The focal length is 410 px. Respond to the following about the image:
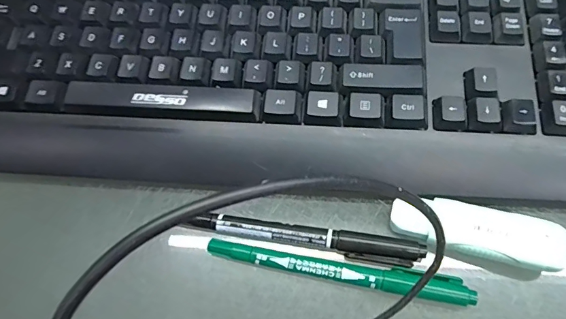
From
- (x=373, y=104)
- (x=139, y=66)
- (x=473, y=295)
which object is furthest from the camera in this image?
(x=139, y=66)

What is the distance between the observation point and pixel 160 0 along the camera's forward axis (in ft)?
0.863

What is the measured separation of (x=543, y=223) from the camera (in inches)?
7.98

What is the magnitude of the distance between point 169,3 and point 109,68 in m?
0.055

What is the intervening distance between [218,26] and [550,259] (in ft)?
0.733

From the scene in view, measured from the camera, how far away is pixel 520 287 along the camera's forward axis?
0.694 feet

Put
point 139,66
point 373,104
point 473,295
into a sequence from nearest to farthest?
point 473,295 < point 373,104 < point 139,66

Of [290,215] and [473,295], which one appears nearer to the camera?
[473,295]

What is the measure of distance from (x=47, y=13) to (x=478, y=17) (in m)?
0.269

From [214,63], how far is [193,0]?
0.049m

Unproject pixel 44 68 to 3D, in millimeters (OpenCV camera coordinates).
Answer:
(-142, -55, 256)

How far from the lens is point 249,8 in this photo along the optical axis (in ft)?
0.831

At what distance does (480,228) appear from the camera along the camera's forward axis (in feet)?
0.682

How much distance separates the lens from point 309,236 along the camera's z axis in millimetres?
224

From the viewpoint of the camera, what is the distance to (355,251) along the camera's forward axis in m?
0.222

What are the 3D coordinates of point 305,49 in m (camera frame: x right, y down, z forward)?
(0.013, -0.065, 0.240)

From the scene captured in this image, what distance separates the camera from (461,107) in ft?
0.725

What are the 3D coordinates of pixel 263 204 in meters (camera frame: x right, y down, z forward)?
(-0.011, 0.026, 0.244)

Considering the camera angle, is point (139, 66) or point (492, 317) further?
point (139, 66)

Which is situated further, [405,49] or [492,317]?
[405,49]

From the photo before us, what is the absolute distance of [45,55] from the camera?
0.260 m

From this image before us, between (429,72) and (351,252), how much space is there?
0.369ft

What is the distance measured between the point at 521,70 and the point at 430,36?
57 mm
